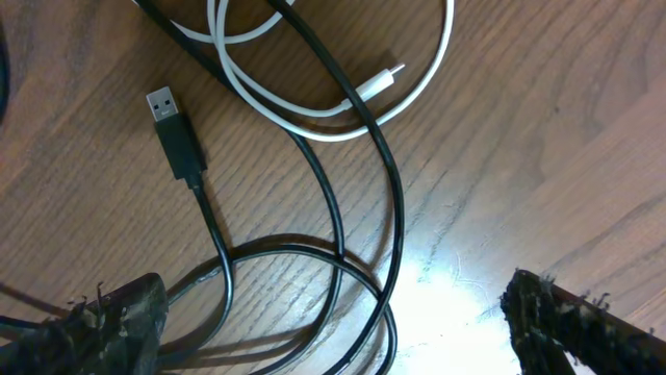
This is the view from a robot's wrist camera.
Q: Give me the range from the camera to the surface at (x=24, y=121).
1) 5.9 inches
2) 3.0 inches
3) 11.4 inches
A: 1
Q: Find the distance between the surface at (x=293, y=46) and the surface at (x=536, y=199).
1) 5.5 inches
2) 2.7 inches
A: 1
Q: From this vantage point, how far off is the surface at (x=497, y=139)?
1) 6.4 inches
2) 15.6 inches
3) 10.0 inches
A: 1
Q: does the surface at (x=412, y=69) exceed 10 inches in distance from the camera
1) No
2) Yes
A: 1
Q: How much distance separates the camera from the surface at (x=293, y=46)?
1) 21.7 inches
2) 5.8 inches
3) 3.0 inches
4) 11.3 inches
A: 2
